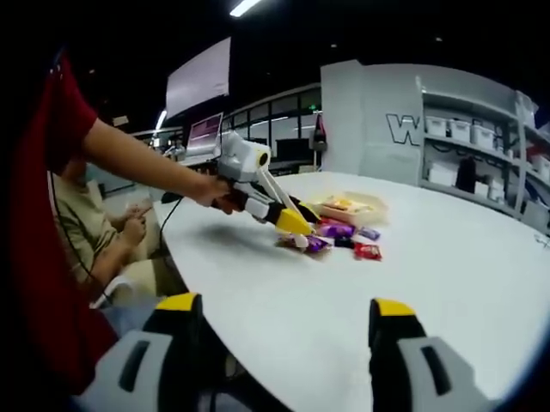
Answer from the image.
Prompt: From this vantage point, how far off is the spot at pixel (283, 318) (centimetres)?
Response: It's 15.0 cm away.

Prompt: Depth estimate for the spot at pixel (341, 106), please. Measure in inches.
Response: Approximately 87.8 in.

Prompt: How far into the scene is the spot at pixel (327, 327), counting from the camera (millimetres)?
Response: 136 mm from the camera.

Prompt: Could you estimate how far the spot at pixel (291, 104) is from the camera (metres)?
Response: Roughly 3.370 m from the viewpoint.

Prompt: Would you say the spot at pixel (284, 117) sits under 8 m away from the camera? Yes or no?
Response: yes

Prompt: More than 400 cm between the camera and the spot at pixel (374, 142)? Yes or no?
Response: no

